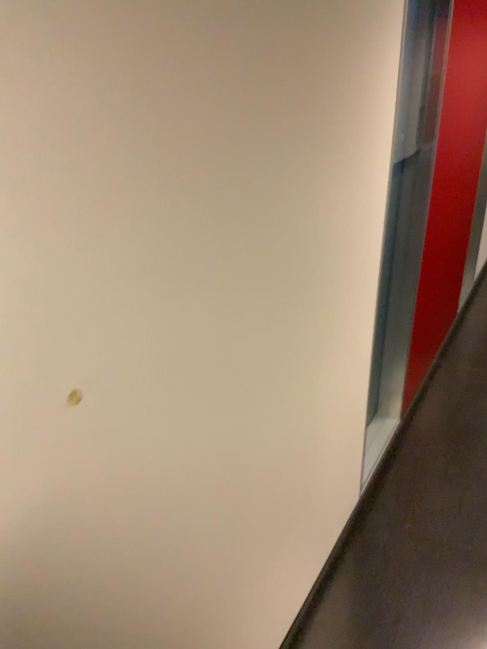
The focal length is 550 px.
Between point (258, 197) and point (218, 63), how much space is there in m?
0.20

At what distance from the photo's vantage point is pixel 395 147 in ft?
5.28

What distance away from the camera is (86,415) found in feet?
1.81

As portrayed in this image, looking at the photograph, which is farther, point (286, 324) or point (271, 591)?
point (271, 591)

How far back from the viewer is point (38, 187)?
0.44 meters

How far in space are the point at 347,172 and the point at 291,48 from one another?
1.12 feet

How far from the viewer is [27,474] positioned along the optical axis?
50 centimetres

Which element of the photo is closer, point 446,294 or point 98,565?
point 98,565

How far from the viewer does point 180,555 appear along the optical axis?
0.78 meters

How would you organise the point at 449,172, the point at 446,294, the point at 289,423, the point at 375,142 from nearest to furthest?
1. the point at 289,423
2. the point at 375,142
3. the point at 449,172
4. the point at 446,294

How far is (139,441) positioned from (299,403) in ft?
1.64

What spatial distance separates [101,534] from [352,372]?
35.6 inches

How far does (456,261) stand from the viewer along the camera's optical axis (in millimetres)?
2311

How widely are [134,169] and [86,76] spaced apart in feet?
0.33

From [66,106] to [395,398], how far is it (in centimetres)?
179

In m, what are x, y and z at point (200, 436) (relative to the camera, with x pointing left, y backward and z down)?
(0.06, -0.76, 0.17)

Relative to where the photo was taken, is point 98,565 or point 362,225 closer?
point 98,565

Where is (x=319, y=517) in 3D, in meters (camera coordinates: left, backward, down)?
(-0.19, -1.38, 0.50)

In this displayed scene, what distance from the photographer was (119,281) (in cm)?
56

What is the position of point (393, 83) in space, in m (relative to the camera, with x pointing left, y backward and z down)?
(-0.33, -1.18, -0.50)

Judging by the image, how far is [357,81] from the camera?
1010 millimetres

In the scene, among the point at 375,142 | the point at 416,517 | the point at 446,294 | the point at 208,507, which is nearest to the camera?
the point at 208,507

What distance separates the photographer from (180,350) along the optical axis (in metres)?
0.67
